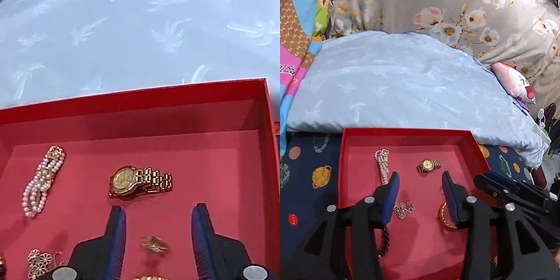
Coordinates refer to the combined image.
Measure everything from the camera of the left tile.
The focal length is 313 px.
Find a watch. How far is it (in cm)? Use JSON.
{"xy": [139, 181], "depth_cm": 21.0}
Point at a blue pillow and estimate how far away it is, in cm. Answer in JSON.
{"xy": [256, 2], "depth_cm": 27.8}
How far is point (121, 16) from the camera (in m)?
0.323
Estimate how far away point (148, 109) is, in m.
0.225
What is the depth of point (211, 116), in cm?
22.1
